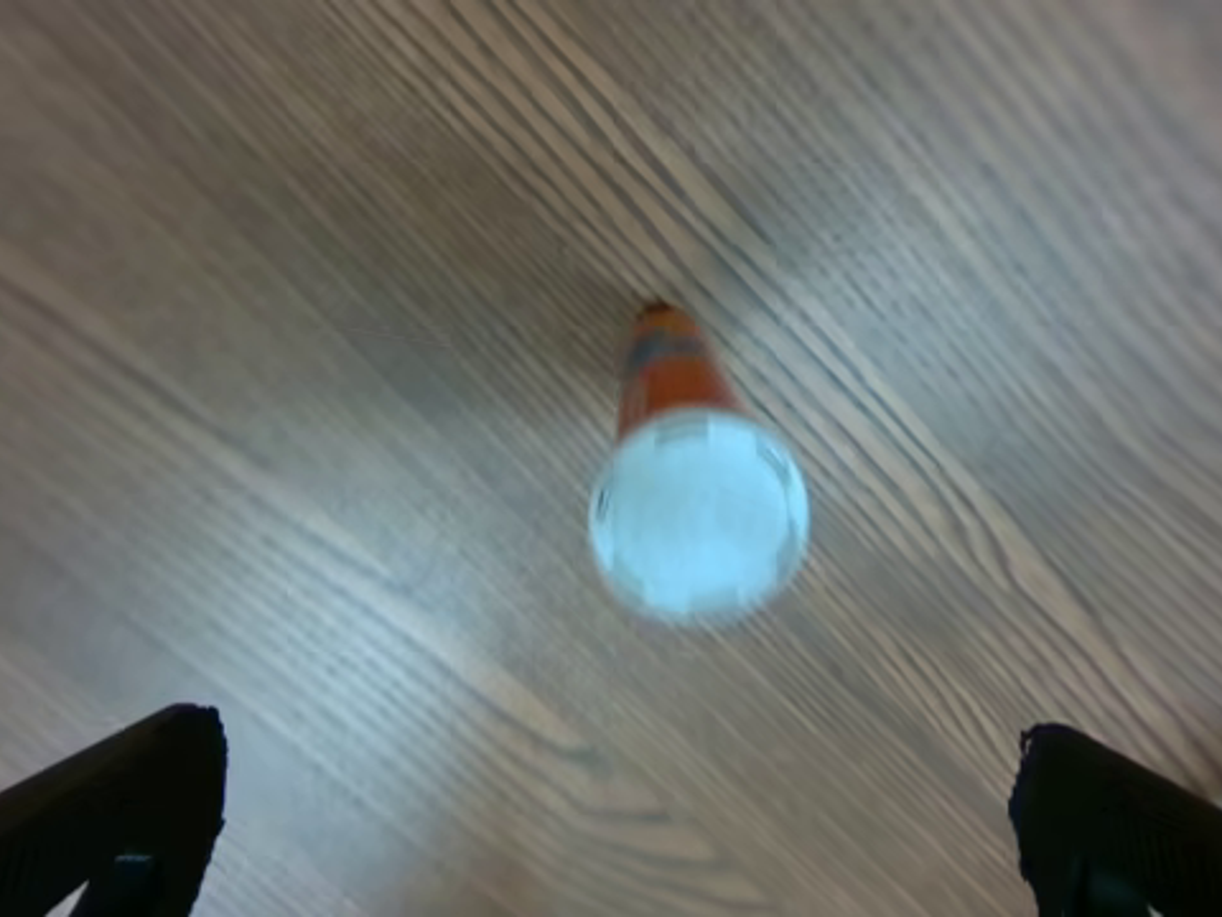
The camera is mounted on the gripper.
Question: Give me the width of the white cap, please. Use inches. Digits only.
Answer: 1.3

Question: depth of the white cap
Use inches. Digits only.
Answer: 4.9

